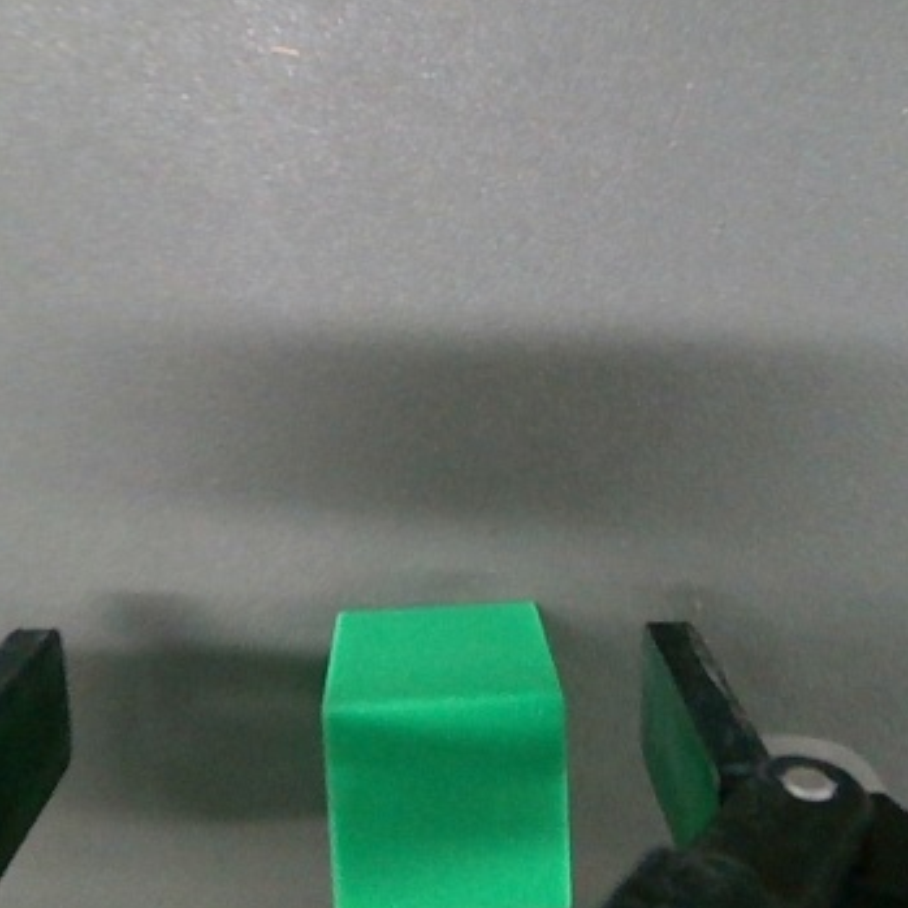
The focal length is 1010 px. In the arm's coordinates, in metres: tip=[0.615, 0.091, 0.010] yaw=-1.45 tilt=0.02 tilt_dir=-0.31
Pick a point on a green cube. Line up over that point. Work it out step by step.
Green cube: at (446, 766)
Where the gripper would land: (358, 694)
Error right in the image ≈ 0.013 m
Error up in the image ≈ -0.001 m
Image right, in the arm's axes = (cos(yaw), sin(yaw)) = (cos(-1.45), sin(-1.45)) = (0.121, -0.993)
Image up, in the arm's axes = (-sin(yaw), cos(yaw)) = (0.993, 0.121)
Move = error right * image right + error up * image up = 0.013 * (0.121, -0.993) + (-0.001) * (0.993, 0.121) = (0.001, -0.013) m
Target = tip + move = (0.615, 0.091) + (0.001, -0.013) = (0.616, 0.078) m
Length of the move = sqrt(0.001^2 + (-0.013)^2) = 0.013 m
Lined up before the move (within 0.02 m)? 0.013 < 0.02, so yes
